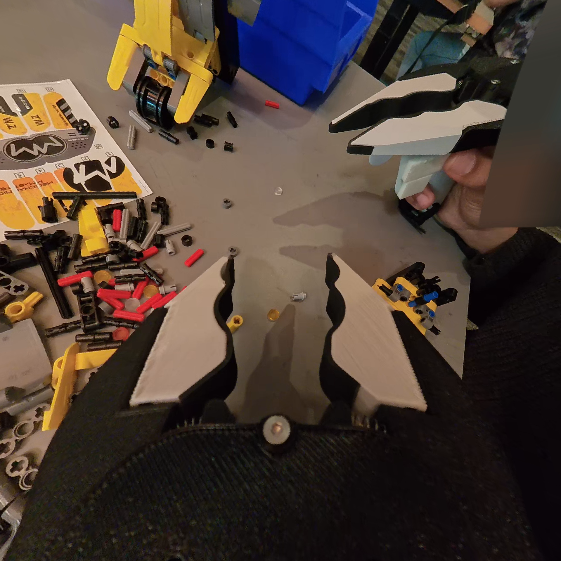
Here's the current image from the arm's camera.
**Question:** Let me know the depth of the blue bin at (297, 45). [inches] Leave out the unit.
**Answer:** 9.3

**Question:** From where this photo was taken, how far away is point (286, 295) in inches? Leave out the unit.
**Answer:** 7.1

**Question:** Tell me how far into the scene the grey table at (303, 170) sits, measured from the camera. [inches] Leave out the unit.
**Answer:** 9.6

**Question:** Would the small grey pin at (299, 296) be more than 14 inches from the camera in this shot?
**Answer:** no

